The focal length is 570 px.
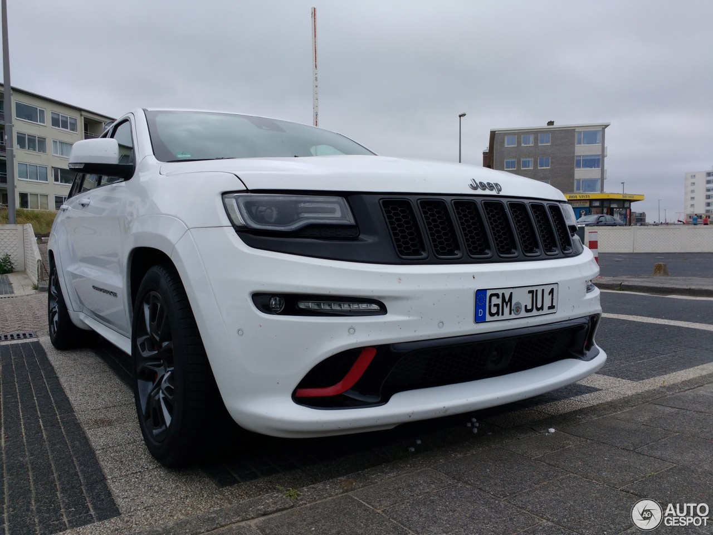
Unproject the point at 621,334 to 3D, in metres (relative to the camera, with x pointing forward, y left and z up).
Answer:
(5.20, -2.41, -0.61)

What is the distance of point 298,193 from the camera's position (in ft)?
6.73

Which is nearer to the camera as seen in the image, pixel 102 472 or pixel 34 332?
pixel 102 472

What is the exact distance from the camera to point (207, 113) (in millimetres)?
3408

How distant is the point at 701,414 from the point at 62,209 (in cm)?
460

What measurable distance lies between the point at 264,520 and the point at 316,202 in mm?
1078

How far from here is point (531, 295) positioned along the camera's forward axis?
2.34m

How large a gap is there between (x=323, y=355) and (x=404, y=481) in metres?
0.57

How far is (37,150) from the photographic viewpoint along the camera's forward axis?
5450 centimetres

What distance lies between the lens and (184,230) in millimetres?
2135

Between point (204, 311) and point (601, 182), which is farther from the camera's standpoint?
point (601, 182)

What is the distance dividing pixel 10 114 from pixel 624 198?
4232cm

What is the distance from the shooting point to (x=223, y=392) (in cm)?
200

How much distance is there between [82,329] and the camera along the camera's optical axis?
470cm

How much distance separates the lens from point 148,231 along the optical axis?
2426 millimetres

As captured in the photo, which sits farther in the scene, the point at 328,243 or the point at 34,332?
the point at 34,332

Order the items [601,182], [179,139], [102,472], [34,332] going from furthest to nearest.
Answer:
[601,182] > [34,332] > [179,139] > [102,472]

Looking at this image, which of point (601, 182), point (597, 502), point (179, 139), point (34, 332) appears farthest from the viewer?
point (601, 182)

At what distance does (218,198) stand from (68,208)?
9.43 ft

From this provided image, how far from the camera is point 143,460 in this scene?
95.6 inches

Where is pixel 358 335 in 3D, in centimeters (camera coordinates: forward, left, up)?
(194, -1, -23)

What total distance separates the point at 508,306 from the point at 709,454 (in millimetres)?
1043

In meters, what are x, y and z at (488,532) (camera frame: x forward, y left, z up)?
(1.71, -0.40, -0.80)
